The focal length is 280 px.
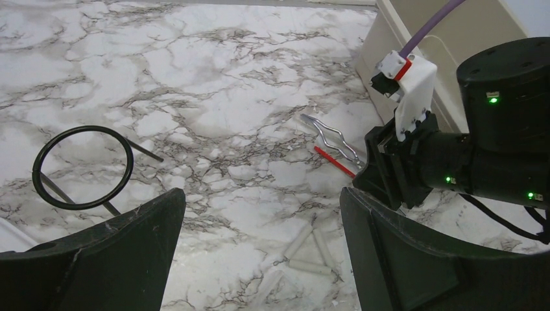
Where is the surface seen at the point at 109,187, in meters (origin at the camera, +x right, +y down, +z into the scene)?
(-0.222, 0.038, 0.367)

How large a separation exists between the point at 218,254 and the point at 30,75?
37.9cm

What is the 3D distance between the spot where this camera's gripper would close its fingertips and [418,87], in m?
0.19

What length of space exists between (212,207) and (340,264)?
7.46 inches

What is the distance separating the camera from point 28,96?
1.294 feet

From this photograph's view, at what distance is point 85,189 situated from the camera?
36.1cm

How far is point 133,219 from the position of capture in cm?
9.7

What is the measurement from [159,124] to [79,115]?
4.33 inches

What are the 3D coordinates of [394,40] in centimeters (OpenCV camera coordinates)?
(16.1, -16.3, 38.3)

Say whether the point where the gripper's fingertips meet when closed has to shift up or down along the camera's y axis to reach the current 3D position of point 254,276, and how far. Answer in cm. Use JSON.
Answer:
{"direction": "down", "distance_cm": 13.1}

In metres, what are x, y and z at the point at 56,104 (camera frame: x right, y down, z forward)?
(-0.316, -0.078, 0.397)

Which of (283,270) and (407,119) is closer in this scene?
(407,119)

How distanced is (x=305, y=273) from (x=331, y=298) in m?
0.04

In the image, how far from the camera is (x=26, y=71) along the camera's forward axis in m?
0.41

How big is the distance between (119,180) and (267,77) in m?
0.28

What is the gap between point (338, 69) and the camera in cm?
51.1

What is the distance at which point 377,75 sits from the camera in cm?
25.9

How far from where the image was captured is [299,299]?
0.35 meters

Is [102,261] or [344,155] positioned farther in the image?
[344,155]

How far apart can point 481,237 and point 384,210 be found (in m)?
0.43

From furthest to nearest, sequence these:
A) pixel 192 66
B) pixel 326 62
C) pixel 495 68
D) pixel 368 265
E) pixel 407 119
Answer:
pixel 326 62 → pixel 192 66 → pixel 407 119 → pixel 495 68 → pixel 368 265

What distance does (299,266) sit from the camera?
366 millimetres

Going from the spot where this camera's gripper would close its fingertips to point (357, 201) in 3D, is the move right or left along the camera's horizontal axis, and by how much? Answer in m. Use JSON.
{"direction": "right", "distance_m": 0.042}

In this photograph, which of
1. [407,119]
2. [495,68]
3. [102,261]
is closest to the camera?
[102,261]

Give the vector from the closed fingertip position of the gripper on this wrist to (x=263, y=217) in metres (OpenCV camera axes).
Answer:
(-0.013, 0.062, 0.237)

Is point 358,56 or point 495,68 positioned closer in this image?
point 495,68

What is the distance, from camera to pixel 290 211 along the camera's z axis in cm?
39.6
